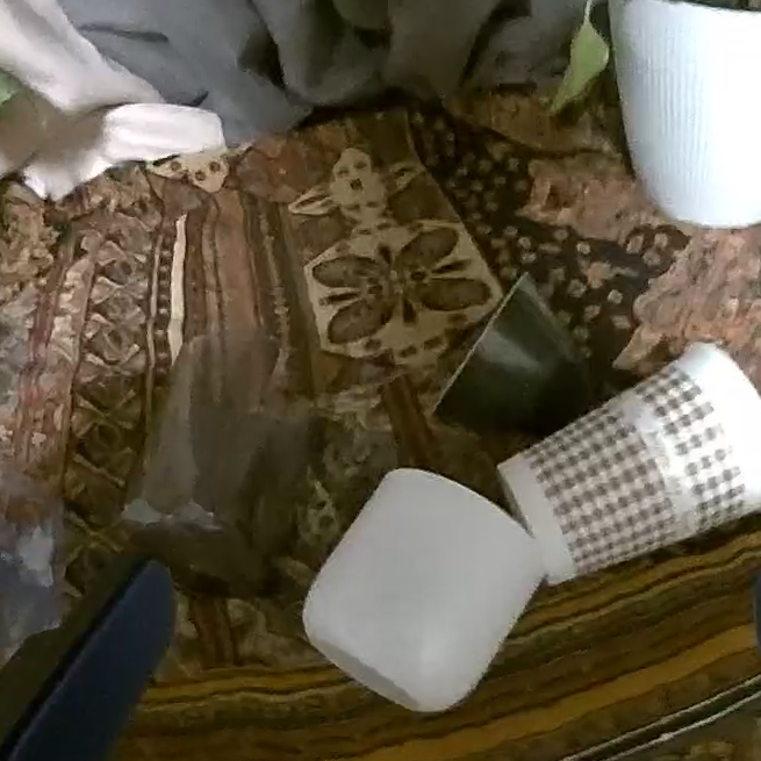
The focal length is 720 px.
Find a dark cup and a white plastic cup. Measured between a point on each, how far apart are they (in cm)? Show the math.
Dark cup: pixel (509, 359), depth ≈ 29.1 cm
White plastic cup: pixel (410, 586), depth ≈ 21.6 cm
Difference in the image plane ≈ 7.9 cm
Depth difference = 29.1 - 21.6 = 7.5 cm
Distance = √(difference in the image plane² + depth difference²) = √(7.9² + 7.5²) = 10.9 cm
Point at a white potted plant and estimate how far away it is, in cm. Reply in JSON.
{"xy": [730, 98], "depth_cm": 34.6}
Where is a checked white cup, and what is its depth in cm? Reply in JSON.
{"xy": [643, 469], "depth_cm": 24.2}
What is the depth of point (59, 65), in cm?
43.3
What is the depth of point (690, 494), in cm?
24.1
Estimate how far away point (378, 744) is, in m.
0.23
